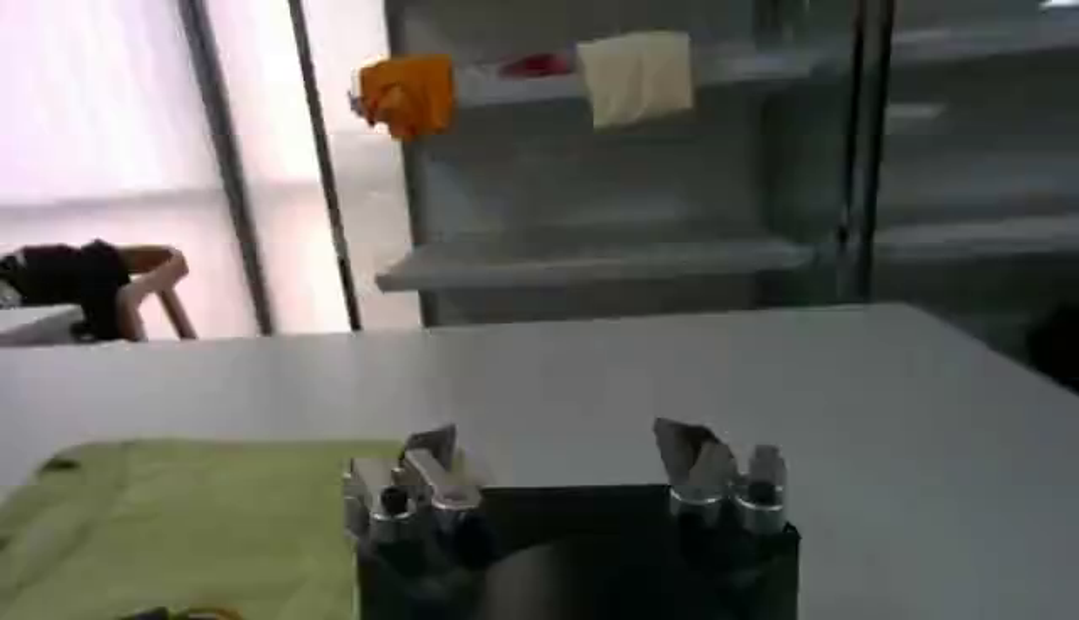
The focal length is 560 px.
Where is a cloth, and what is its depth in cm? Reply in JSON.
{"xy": [638, 68], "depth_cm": 104.5}
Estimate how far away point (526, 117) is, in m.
1.432
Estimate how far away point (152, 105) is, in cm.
180.4
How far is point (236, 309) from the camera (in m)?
2.004
